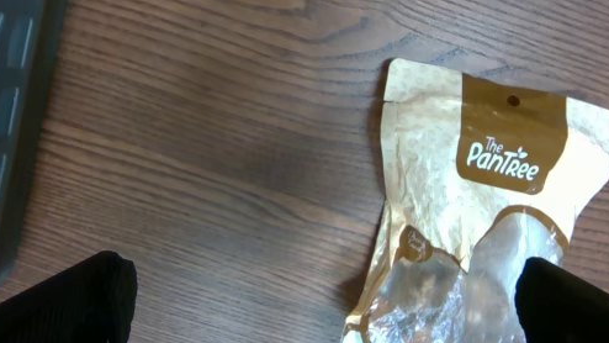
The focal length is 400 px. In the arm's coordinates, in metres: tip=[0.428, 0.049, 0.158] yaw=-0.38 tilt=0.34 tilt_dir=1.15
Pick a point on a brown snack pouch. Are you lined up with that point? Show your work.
Brown snack pouch: at (501, 151)
Going straight down, the gripper lands at: (316, 157)
Error right in the image: about 0.106 m
Error up in the image: about 0.010 m
Image right, in the arm's axes = (cos(yaw), sin(yaw)) = (cos(-0.38), sin(-0.38)) = (0.929, -0.371)
Image up, in the arm's axes = (-sin(yaw), cos(yaw)) = (0.371, 0.929)
Move = error right * image right + error up * image up = 0.106 * (0.929, -0.371) + 0.010 * (0.371, 0.929) = (0.102, -0.030) m
New position = tip + move = (0.428, 0.049) + (0.102, -0.030) = (0.530, 0.019) m
Distance to move = sqrt(0.102^2 + (-0.030)^2) = 0.106 m
Lined up (within 0.02 m)? 0.106 >= 0.02, so no
